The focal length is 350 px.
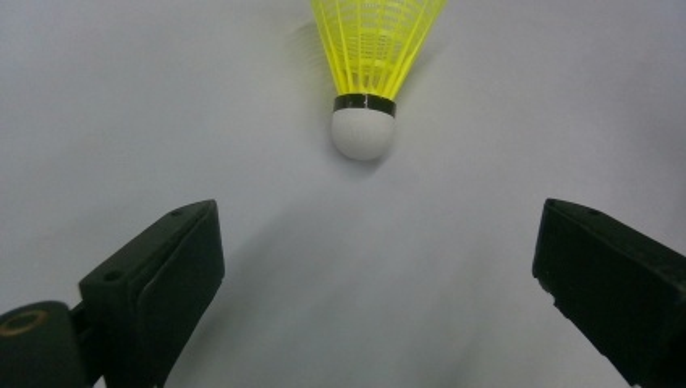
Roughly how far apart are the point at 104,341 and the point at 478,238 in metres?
0.145

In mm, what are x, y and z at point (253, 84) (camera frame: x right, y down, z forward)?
(-40, -49, 157)

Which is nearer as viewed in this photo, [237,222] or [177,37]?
[237,222]

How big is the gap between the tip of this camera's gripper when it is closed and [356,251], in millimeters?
35

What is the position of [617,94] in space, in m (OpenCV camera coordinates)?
(0.182, -0.065, 0.230)

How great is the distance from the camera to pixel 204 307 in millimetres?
83

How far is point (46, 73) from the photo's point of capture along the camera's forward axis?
13.3 cm

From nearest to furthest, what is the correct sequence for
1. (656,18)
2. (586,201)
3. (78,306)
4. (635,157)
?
(78,306)
(586,201)
(635,157)
(656,18)

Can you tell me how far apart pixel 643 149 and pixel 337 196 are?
0.205m

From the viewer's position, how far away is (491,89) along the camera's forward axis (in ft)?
0.651

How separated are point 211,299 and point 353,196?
0.260ft

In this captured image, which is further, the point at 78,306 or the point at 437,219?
the point at 437,219

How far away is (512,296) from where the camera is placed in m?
0.156

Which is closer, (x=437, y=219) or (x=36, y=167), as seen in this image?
(x=36, y=167)

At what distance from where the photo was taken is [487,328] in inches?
5.79

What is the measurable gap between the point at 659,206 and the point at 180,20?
0.277 meters

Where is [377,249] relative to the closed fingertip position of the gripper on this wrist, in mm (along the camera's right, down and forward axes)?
(4, 17, 33)

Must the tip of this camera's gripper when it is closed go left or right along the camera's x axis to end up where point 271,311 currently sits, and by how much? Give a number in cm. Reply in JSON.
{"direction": "left", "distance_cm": 3.6}

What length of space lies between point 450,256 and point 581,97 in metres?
0.150

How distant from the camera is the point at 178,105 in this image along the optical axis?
14.3 cm

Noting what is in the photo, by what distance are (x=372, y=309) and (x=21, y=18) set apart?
0.180 meters

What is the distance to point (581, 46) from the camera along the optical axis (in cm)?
23.8

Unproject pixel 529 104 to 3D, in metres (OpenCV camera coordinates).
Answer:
(0.110, -0.052, 0.203)

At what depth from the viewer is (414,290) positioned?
0.473ft

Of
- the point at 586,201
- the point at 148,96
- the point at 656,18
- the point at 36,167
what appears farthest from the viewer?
the point at 656,18

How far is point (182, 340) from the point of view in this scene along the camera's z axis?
7.4 centimetres

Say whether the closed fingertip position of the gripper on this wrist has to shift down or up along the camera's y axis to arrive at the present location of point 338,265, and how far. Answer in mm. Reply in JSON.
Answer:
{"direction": "down", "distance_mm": 22}
